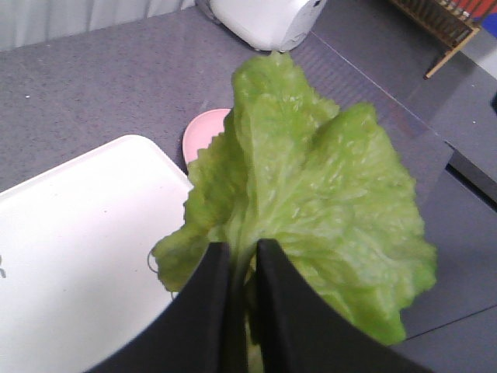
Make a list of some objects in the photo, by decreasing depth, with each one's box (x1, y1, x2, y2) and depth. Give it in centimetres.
- pink plate: [182, 109, 230, 164]; 59.6 cm
- white cutting board: [0, 135, 191, 373]; 42.1 cm

